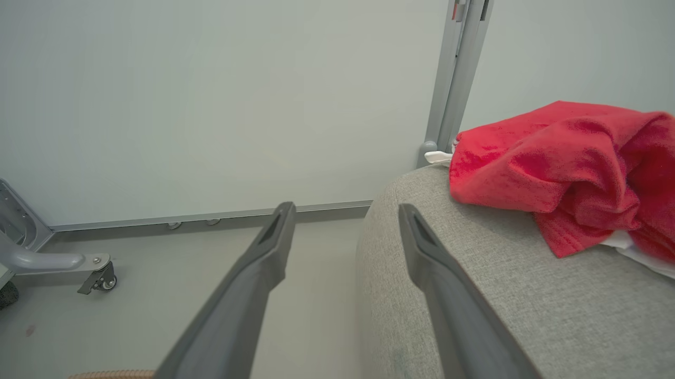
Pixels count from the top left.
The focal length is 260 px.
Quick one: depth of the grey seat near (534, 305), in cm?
16.2 cm
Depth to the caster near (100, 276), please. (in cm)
54.1 cm
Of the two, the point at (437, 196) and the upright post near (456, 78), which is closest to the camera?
the point at (437, 196)
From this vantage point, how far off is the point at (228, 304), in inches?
2.6 in
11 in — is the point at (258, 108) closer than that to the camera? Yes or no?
no
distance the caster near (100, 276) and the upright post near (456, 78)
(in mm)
858 mm
